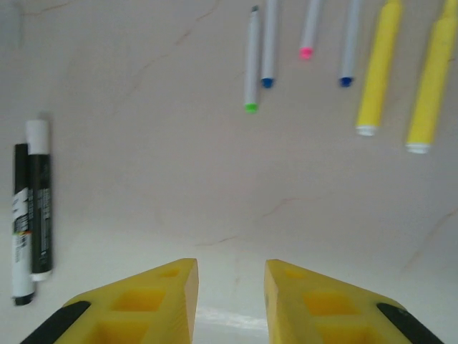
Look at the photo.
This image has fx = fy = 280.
Question: Going to the black cap at (21, 150) and then back again, does the gripper move leftward first, in the camera's view? Return JSON.
Answer: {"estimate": "yes"}

Question: To set a cup down as far from the black cap at (21, 150) as possible, which side of the image should it go on, left or right? Return JSON.
Answer: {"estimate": "right"}

